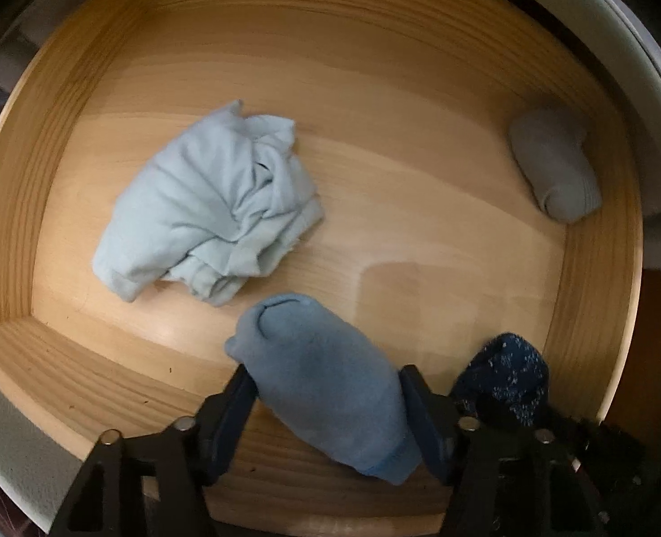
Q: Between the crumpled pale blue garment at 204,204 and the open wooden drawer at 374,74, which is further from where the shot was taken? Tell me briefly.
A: I'd go with the open wooden drawer.
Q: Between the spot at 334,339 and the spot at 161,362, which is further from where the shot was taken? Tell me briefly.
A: I'd go with the spot at 161,362.
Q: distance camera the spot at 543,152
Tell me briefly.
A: 12.3 cm from the camera.
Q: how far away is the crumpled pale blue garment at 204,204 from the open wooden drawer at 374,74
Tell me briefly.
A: 13.1 cm or so.
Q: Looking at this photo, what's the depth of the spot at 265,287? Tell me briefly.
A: About 13.8 cm from the camera.
